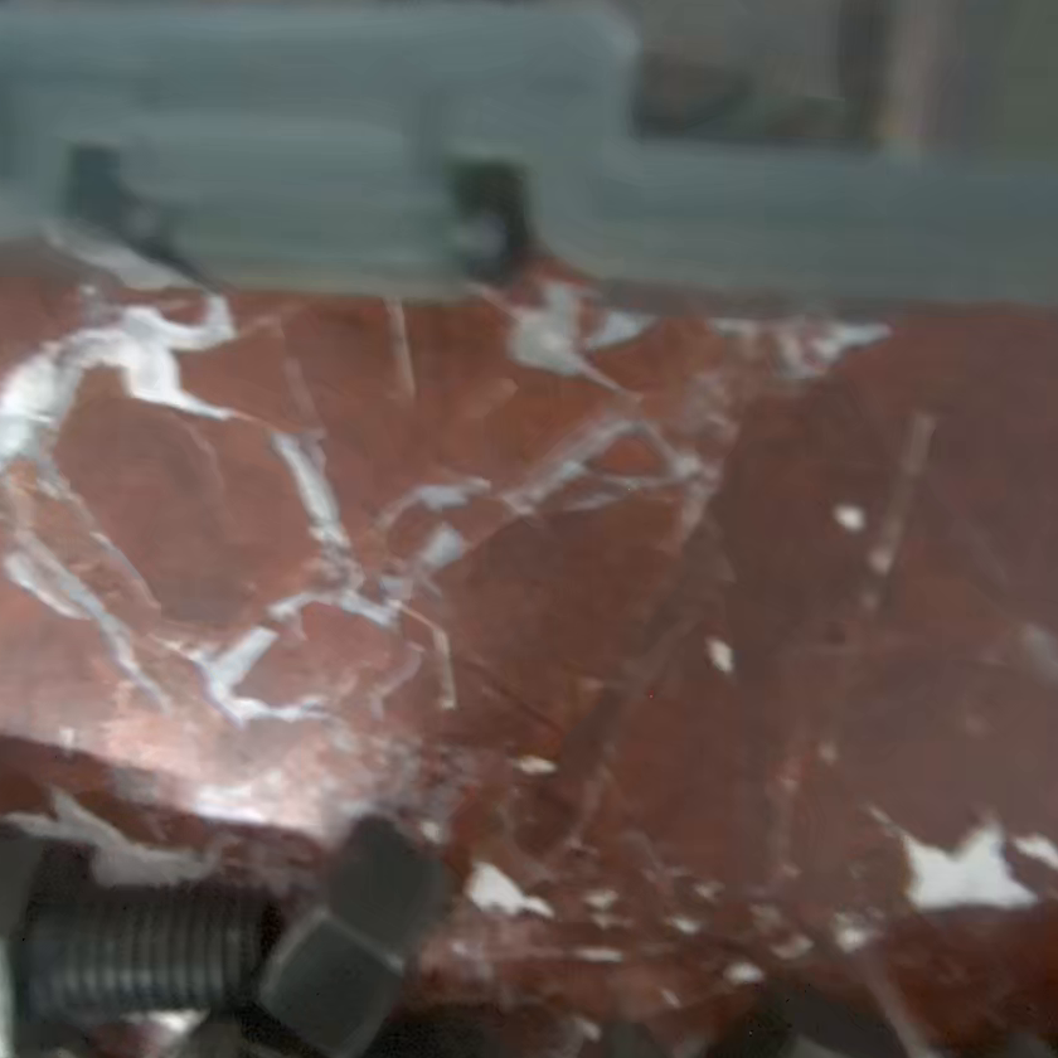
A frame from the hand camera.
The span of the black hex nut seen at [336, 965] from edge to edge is 1.1 cm.
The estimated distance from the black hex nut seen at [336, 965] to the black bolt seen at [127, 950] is 2.8 cm.
